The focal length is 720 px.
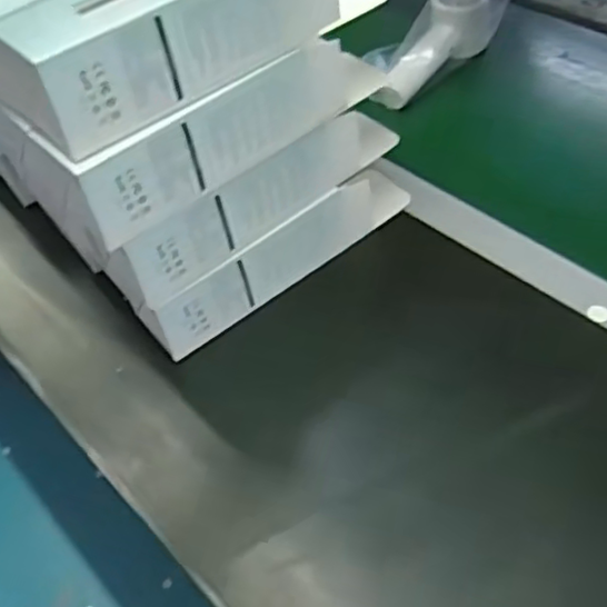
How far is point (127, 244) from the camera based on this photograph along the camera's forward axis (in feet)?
1.412

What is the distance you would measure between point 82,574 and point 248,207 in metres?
0.923

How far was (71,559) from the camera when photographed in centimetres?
120.7

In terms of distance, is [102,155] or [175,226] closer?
[102,155]

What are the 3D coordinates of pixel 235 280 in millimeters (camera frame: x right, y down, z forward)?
(-48, -16, 507)

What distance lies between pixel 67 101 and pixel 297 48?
0.491 ft

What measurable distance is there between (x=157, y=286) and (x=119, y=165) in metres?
0.095

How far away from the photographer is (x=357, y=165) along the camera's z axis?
0.538 metres

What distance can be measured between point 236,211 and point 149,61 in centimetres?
12.4

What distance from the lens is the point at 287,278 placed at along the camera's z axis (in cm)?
54.4

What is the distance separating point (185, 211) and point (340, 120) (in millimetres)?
134

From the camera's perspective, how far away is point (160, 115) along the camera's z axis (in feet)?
1.310

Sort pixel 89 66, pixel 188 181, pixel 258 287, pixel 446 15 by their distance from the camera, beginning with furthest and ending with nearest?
pixel 446 15 > pixel 258 287 > pixel 188 181 > pixel 89 66

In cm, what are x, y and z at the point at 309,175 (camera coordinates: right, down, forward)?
(0.4, -9.0, 50.3)

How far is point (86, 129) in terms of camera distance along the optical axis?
377 millimetres

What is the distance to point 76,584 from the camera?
1.178 metres

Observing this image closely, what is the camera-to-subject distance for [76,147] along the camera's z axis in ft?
1.244

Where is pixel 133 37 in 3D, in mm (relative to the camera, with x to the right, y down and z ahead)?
(-87, -136, 366)

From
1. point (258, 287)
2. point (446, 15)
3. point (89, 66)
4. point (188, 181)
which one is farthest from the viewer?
point (446, 15)

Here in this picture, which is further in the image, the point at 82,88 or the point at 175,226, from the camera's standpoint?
the point at 175,226

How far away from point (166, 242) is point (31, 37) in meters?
0.141

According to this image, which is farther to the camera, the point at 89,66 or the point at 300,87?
the point at 300,87

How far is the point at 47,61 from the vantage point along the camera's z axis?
0.343 m
